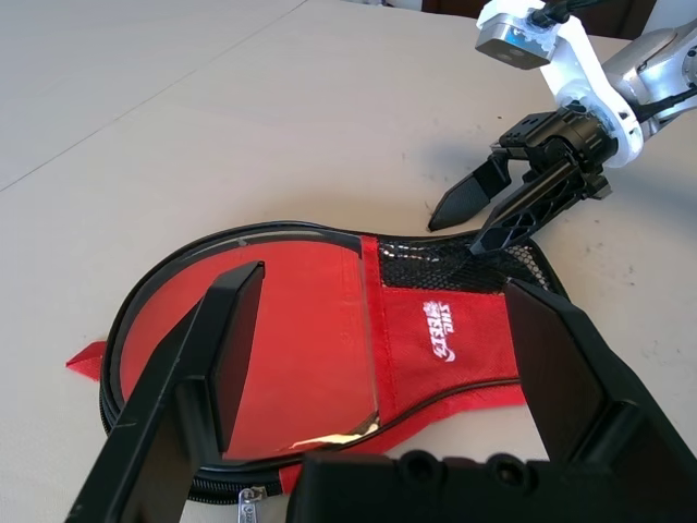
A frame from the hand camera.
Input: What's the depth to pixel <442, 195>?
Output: 364 millimetres
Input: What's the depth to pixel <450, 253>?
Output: 302 millimetres
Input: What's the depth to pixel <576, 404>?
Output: 87 millimetres
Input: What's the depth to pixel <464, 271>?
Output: 291 millimetres
